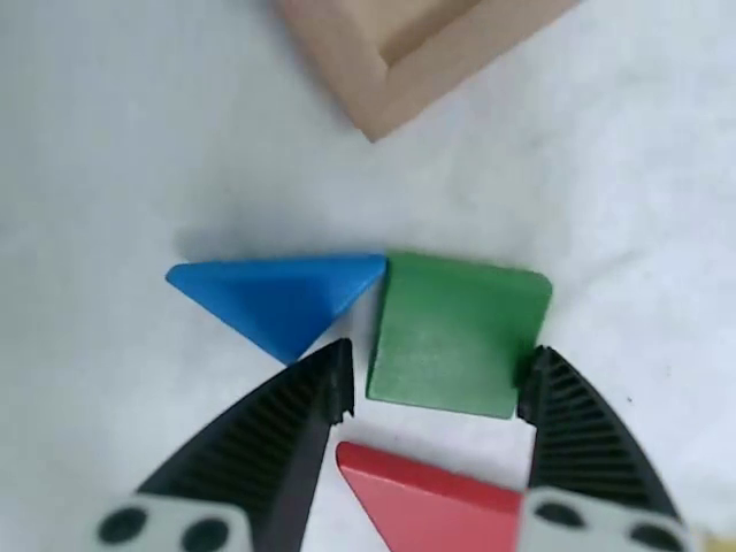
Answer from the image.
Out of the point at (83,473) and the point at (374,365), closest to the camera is the point at (374,365).
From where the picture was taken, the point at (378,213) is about 0.116 m away.
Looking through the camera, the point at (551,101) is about 0.106 m away.
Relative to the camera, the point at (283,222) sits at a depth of 0.117 m.
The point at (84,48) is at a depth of 0.102 m.
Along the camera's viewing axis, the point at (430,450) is 0.145 m out.
